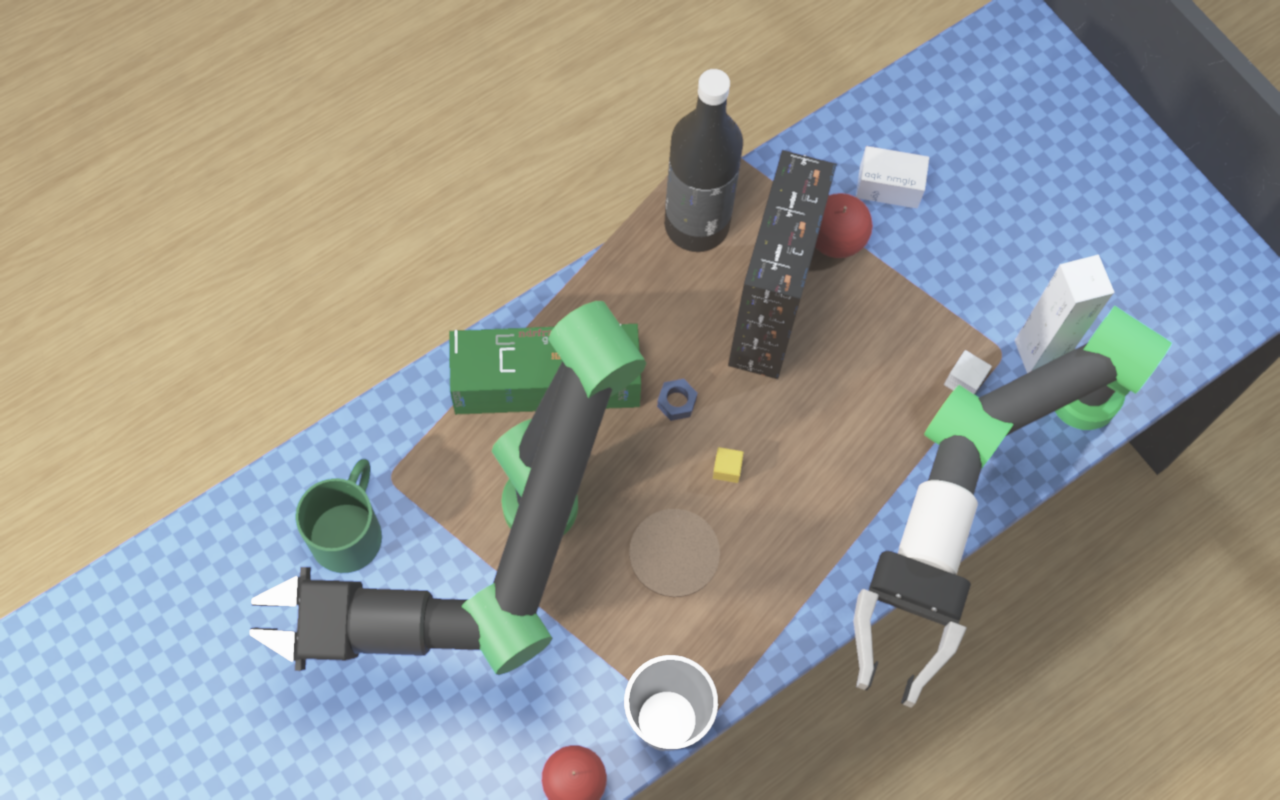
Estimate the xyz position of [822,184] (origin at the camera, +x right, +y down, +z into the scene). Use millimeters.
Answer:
(185, -218, 1678)

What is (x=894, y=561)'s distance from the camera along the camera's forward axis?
1.513 meters

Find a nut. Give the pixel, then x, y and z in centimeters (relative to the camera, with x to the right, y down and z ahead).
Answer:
(681, 389), at (4.5, -1.1, 181.6)

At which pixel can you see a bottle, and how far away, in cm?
(703, 169), 171.3 cm

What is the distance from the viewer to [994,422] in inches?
61.28

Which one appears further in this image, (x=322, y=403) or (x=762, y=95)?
(x=762, y=95)

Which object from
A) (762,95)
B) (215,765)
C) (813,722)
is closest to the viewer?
(215,765)

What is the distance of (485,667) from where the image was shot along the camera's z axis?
1.718 metres

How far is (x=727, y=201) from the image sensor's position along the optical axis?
1.798 m

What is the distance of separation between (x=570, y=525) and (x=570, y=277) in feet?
0.975

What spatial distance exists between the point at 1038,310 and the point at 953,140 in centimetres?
28.5

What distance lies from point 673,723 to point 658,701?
0.027m

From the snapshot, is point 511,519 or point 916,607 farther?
point 511,519

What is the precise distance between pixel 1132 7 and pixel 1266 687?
3.362 ft

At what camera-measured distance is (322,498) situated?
1.731 m

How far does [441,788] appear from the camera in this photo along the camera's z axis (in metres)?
1.673

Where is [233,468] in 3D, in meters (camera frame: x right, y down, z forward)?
(-0.595, 0.100, 2.426)

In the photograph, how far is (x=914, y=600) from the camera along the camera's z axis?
1502mm

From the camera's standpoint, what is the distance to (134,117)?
2628 mm
